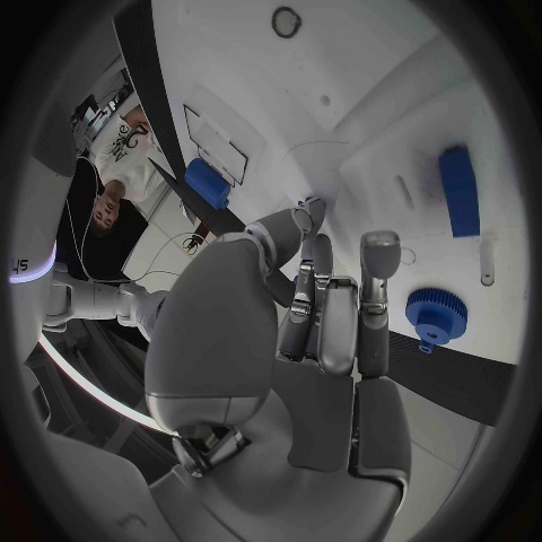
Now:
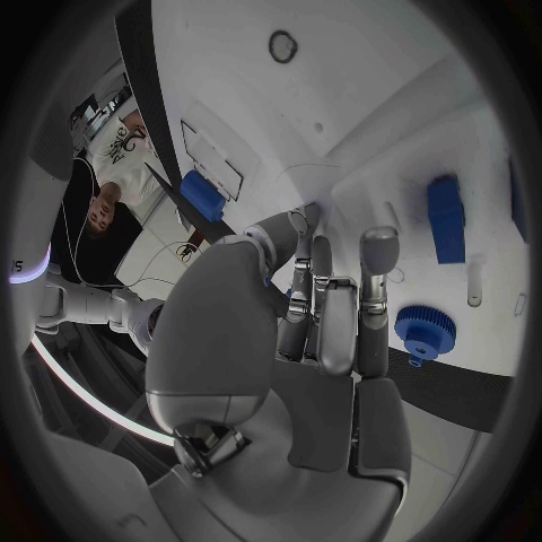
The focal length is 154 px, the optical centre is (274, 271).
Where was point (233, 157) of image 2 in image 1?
[237, 139]
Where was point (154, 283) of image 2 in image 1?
[160, 276]
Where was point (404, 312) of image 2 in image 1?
[415, 295]
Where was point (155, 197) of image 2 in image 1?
[159, 192]
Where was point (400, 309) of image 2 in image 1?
[410, 293]
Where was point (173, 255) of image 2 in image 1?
[179, 248]
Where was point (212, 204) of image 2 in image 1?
[217, 191]
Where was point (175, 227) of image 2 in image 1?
[180, 220]
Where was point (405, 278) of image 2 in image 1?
[417, 259]
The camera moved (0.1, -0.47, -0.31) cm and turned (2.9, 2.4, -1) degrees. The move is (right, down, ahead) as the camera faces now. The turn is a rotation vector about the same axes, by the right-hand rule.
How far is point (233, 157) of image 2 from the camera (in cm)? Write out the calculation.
Match in image 1: (237, 139)
Lens distortion: too large to triangulate
Estimated depth: about 9.6 cm
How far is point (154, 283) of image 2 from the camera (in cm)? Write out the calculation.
Match in image 1: (160, 276)
Lens distortion: too large to triangulate
Estimated depth: about 124.4 cm
